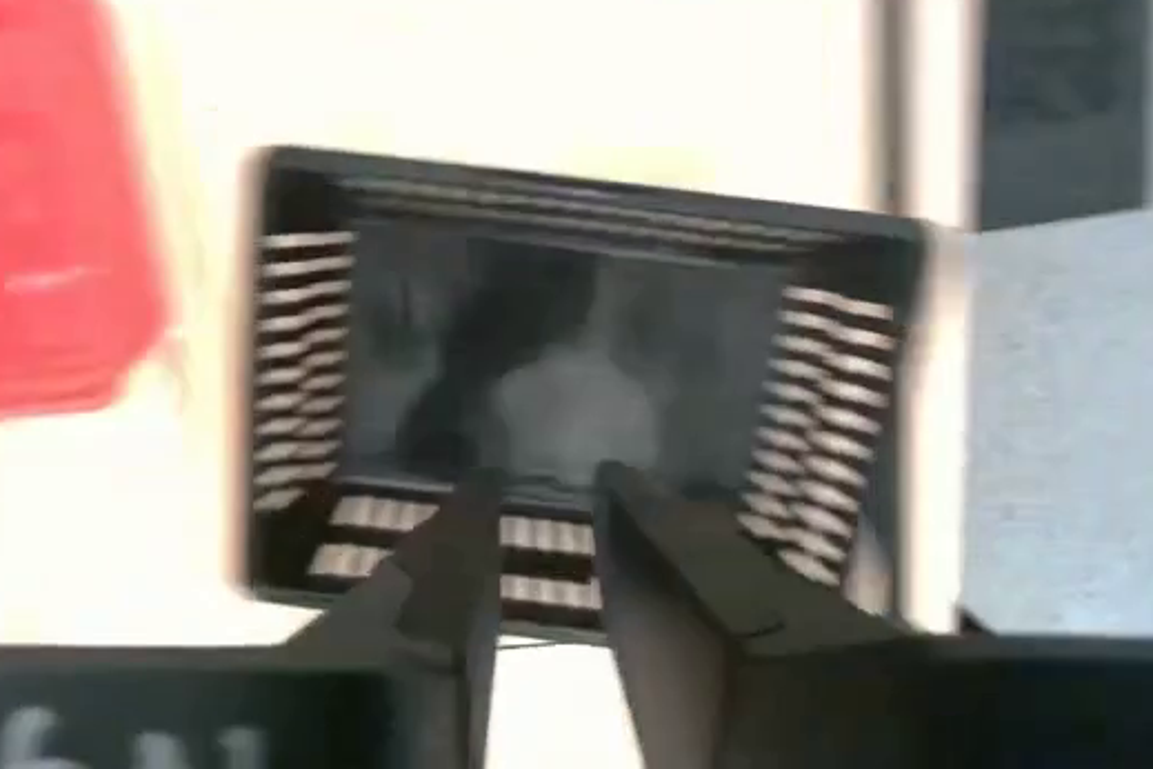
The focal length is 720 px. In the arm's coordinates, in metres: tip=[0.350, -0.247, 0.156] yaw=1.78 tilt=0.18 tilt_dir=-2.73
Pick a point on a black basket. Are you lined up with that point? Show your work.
Black basket: at (567, 370)
Spot straight below the gripper: (523, 350)
Gap right in the picture ≈ 0.016 m
Gap up in the picture ≈ -0.006 m
Picture right, in the arm's axes = (cos(yaw), sin(yaw)) = (cos(1.78), sin(1.78)) = (-0.208, 0.978)
Picture up, in the arm's axes = (-sin(yaw), cos(yaw)) = (-0.978, -0.208)
Move = gap right × picture right + gap up × picture up = 0.016 × (-0.208, 0.978) + (-0.006) × (-0.978, -0.208) = (0.003, 0.017) m
Target = tip + move = (0.350, -0.247) + (0.003, 0.017) = (0.353, -0.230) m
Distance to move = √(0.003² + 0.017²) = 0.017 m
Lined up (within 0.02 m)? 0.017 < 0.02, so yes
